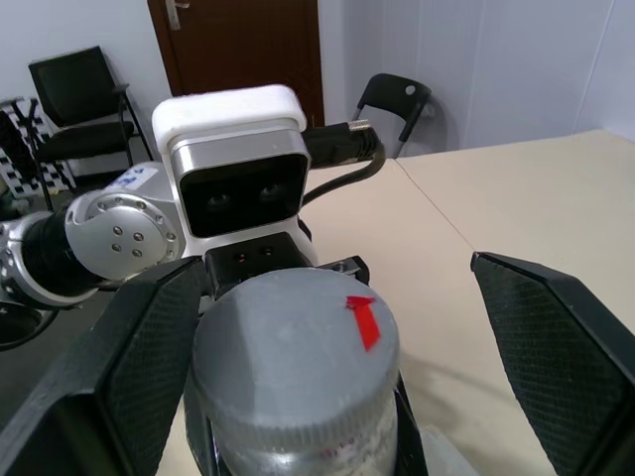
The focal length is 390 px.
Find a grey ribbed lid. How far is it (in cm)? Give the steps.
Pixel: (293, 347)
Edges: (192, 359), (397, 359)
Apparent span = 397 − 192 = 205 px
Real span ≈ 4.2 cm
Distance from the camera = focal length × real span / apparent span = 390 × 4.2 / 205 = 8.0 cm
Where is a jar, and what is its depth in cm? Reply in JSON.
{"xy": [297, 450], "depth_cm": 6.8}
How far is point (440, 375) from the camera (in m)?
0.307
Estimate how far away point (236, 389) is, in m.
0.074
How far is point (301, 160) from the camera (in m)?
0.124
